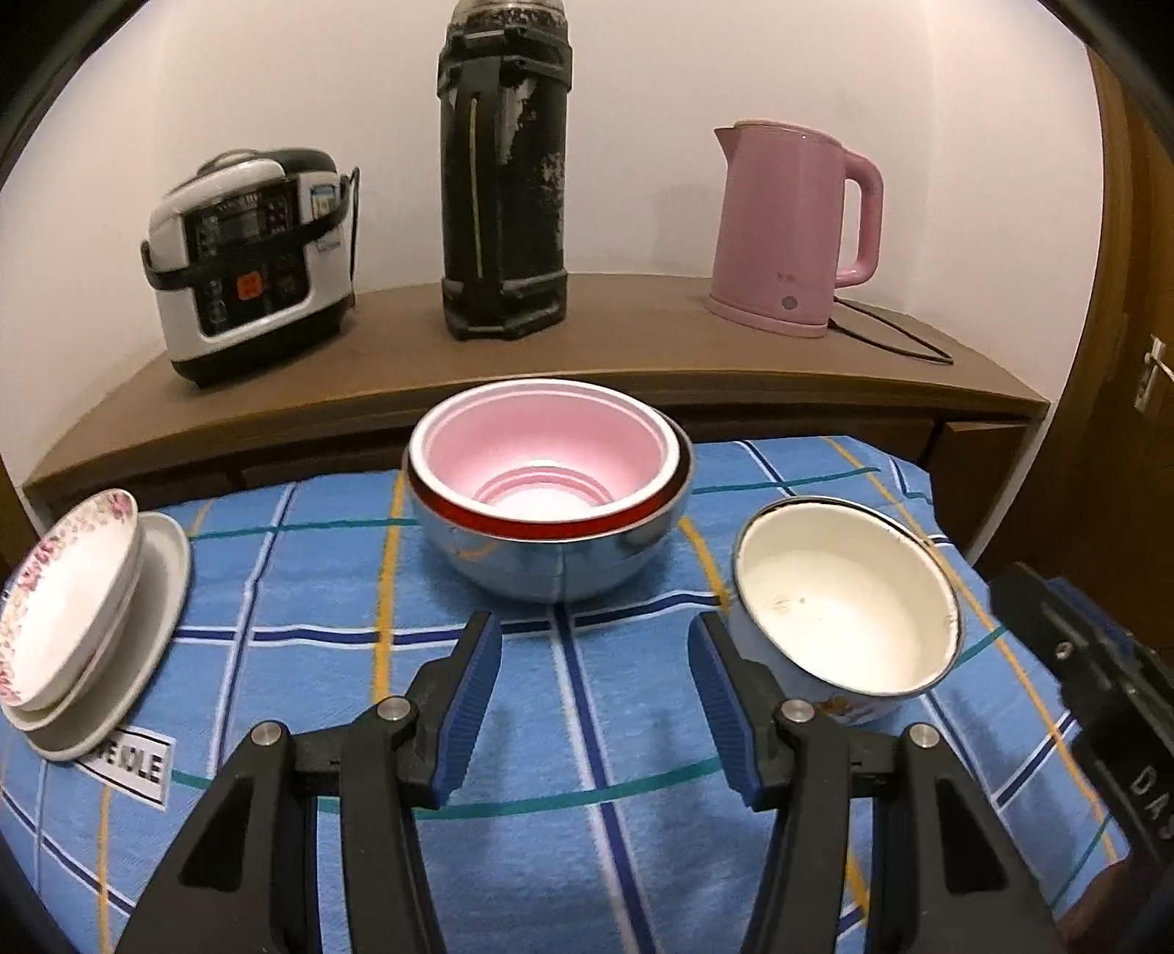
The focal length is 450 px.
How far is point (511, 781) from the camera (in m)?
0.136
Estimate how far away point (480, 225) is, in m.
0.278
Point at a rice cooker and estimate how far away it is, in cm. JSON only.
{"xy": [250, 255], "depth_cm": 24.1}
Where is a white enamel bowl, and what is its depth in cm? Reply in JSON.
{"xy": [844, 607], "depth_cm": 19.2}
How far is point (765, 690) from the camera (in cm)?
8.3
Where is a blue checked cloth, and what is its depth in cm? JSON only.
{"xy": [308, 587], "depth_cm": 19.3}
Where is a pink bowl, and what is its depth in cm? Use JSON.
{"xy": [542, 456], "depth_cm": 24.5}
